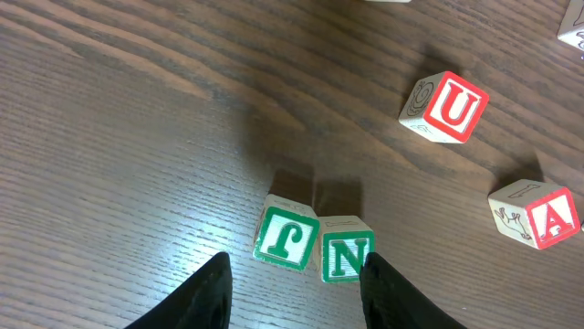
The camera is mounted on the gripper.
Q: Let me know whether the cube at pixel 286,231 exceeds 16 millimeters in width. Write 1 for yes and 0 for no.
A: 1
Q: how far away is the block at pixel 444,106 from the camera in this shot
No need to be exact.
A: About 16 centimeters from the camera.
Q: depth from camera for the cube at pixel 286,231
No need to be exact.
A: Depth: 16 centimeters.
